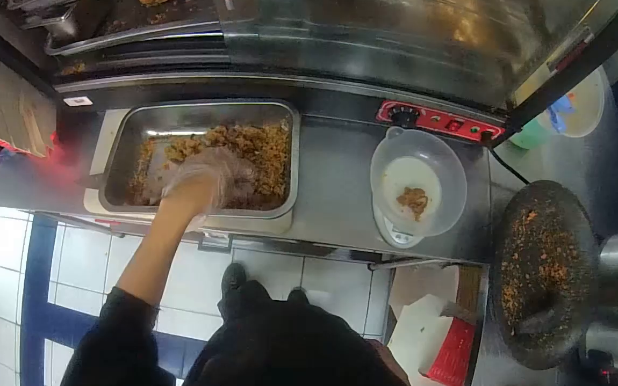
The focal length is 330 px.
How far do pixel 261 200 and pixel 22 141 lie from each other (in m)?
0.43

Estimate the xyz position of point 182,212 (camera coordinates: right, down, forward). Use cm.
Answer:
(-15.3, 2.1, 38.2)

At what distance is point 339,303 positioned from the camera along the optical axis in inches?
51.96

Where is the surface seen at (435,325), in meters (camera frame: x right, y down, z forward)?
(0.407, 0.383, 0.913)

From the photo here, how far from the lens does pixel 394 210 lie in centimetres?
53.8

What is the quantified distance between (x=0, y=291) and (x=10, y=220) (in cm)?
43.3

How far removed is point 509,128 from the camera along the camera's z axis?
50.3 centimetres

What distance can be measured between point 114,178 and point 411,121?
0.49m

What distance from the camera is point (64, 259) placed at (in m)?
1.27

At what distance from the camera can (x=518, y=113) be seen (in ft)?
1.61

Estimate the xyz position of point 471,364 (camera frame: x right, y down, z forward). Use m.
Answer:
(0.332, 0.306, 0.520)

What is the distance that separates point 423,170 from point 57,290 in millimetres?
1618

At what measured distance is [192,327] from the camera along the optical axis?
4.499ft

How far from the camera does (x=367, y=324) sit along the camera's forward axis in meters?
1.30

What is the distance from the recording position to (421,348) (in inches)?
34.79

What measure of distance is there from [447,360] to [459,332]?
8.3 centimetres

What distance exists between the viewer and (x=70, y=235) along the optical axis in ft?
4.24
